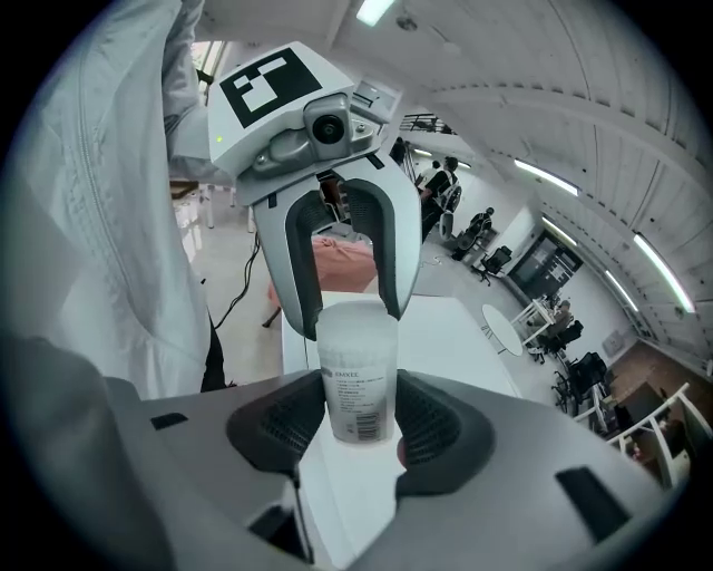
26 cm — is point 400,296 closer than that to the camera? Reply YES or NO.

YES

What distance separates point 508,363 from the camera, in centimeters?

About 205 cm.

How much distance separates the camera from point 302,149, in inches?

Roughly 4 in.

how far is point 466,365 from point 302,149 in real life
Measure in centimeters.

They're about 68 cm apart.

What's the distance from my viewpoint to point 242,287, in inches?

Roughly 58 in.

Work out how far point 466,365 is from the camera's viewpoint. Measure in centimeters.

Approximately 50 cm.

